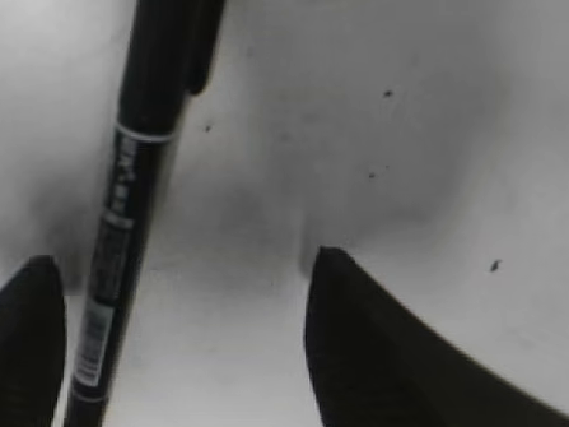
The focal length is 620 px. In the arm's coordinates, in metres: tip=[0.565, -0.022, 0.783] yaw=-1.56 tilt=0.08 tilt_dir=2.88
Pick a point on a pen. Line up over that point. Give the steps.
Pen: pixel (148, 181)
Where the gripper would land: (188, 269)
Offset right in the image ≈ -0.008 m
Offset up in the image ≈ 0.025 m
Image right, in the arm's axes = (cos(yaw), sin(yaw)) = (cos(-1.56), sin(-1.56)) = (0.011, -1.000)
Image up, in the arm's axes = (-sin(yaw), cos(yaw)) = (1.000, 0.011)
Move = offset right * image right + offset up * image up = -0.008 * (0.011, -1.000) + 0.025 * (1.000, 0.011) = (0.025, 0.008) m
New position = tip + move = (0.565, -0.022) + (0.025, 0.008) = (0.590, -0.014) m
Length of the move = sqrt(0.025^2 + 0.008^2) = 0.026 m
Already lined up (within 0.02 m)? 0.026 >= 0.02, so no
